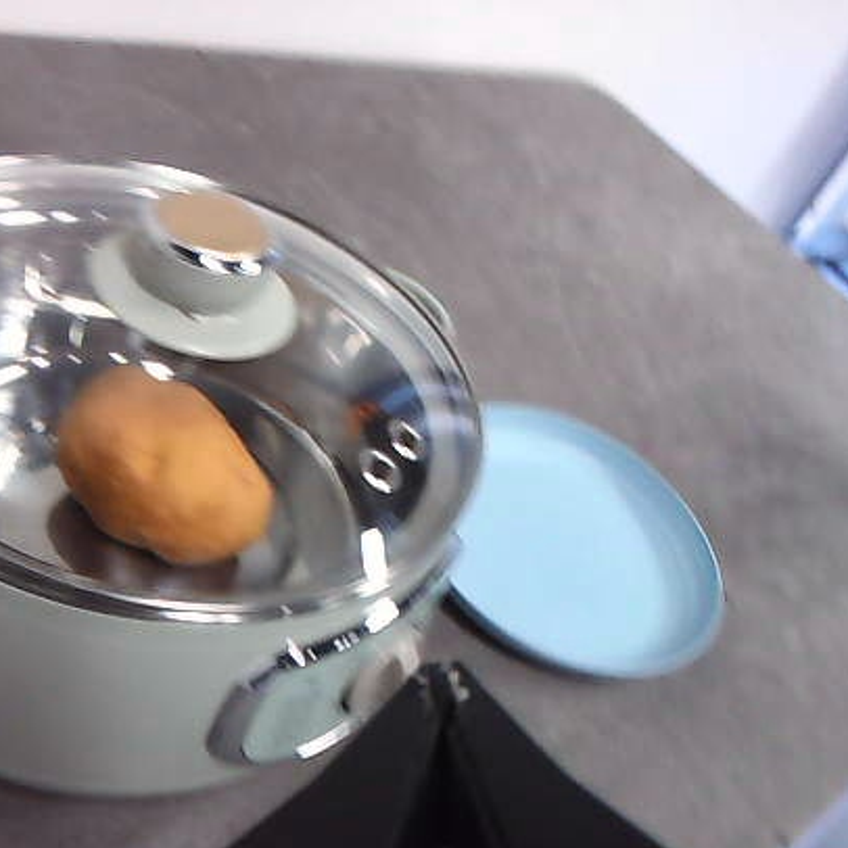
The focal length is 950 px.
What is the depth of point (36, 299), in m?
0.398
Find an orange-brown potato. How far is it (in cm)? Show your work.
Position in the image: (163, 475)
Edge pixels: (92, 379), (223, 558)
Size in the image = sqrt((223 - 92)**2 + (558 - 379)**2) = 222 px
True size ~ 8.7 cm
Depth = focal length * true size / size in the image = 950 * 8.7 / 222 = 37.2 cm
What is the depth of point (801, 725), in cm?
54.1
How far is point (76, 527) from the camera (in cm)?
40.2
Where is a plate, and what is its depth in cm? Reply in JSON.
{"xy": [585, 564], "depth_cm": 56.0}
